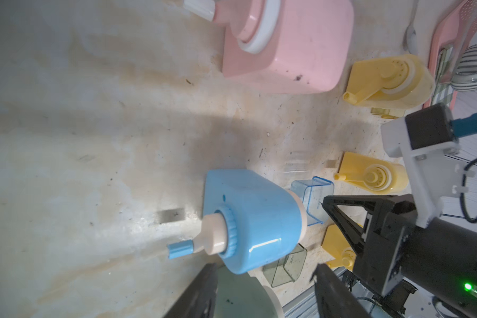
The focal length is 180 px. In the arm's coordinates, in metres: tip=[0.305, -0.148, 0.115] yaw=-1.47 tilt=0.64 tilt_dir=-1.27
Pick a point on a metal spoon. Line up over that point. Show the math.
Metal spoon: pixel (409, 43)
Going straight down, the gripper lands at: (227, 227)
Error right in the picture: about 0.388 m
Error up in the picture: about 0.157 m
Picture right, in the arm's axes = (cos(yaw), sin(yaw)) = (cos(-1.47), sin(-1.47)) = (0.101, -0.995)
Picture up, in the arm's axes = (-sin(yaw), cos(yaw)) = (0.995, 0.101)
Move = error right * picture right + error up * picture up = 0.388 * (0.101, -0.995) + 0.157 * (0.995, 0.101) = (0.195, -0.370) m
New position = tip + move = (0.305, -0.148) + (0.195, -0.370) = (0.500, -0.518) m
Distance to move = sqrt(0.195^2 + (-0.370)^2) = 0.418 m
Lined up already (within 0.02 m)? 0.418 >= 0.02, so no
